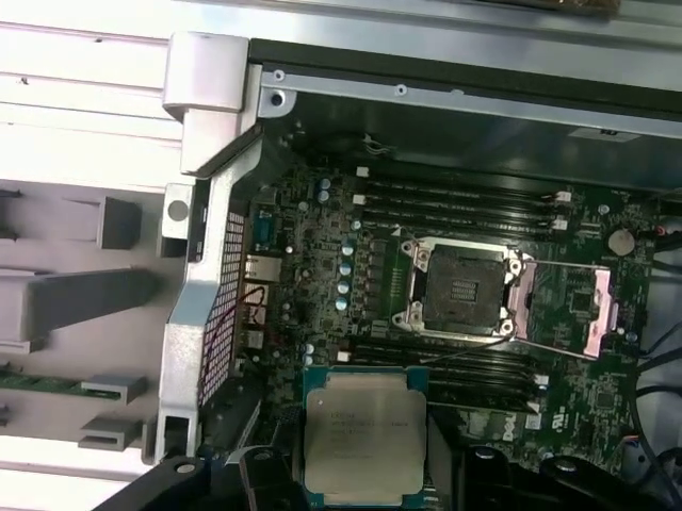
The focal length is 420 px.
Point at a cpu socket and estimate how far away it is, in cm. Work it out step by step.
Pixel: (460, 277)
Opposite edges: (455, 338), (466, 241)
Size in the image = sqrt((466 - 455)**2 + (338 - 241)**2) = 98 px
Real size ~ 7.5 cm
Depth = focal length * real size / size in the image = 420 * 7.5 / 98 = 32.1 cm
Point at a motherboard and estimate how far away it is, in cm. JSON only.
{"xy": [501, 282], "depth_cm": 32.2}
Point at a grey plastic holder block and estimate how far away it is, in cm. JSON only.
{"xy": [129, 388], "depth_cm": 32.1}
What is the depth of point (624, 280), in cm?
32.5
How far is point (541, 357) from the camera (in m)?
0.33
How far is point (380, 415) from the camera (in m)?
0.15
